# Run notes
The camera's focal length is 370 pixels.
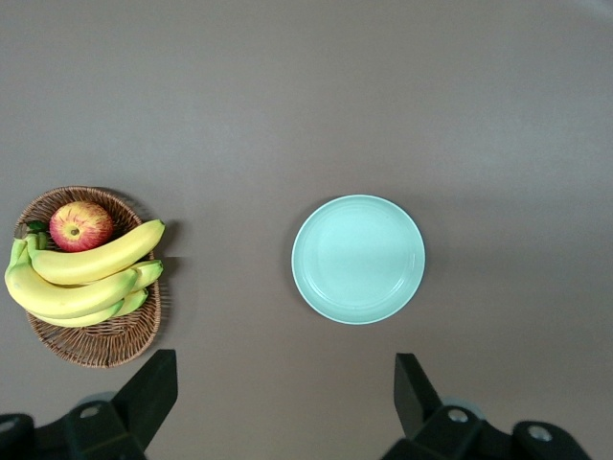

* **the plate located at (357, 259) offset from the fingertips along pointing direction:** 40.8 cm
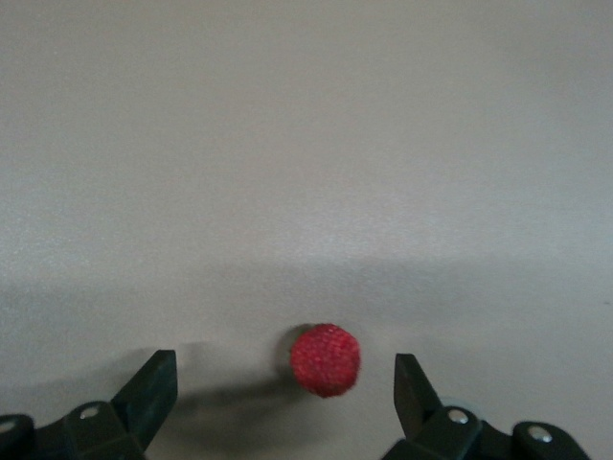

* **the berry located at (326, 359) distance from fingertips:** 2.0 cm
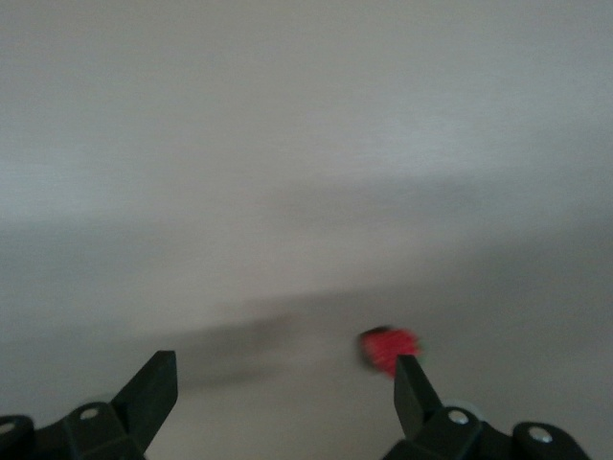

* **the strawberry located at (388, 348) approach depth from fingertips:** 6.7 cm
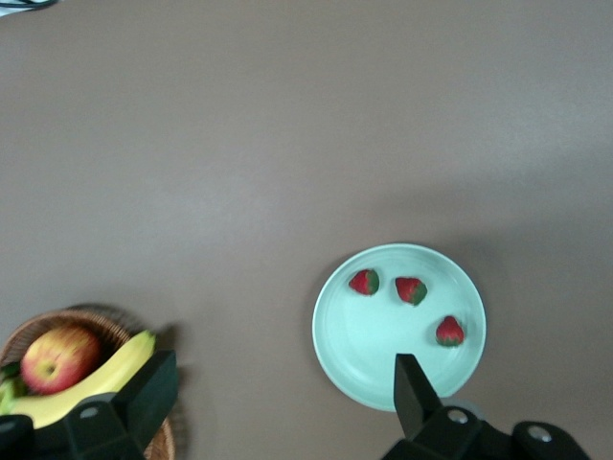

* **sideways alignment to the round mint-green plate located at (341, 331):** Right 4.9 cm
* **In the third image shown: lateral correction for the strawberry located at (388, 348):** Right 6.0 cm
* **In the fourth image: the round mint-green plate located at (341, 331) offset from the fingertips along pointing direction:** 28.3 cm
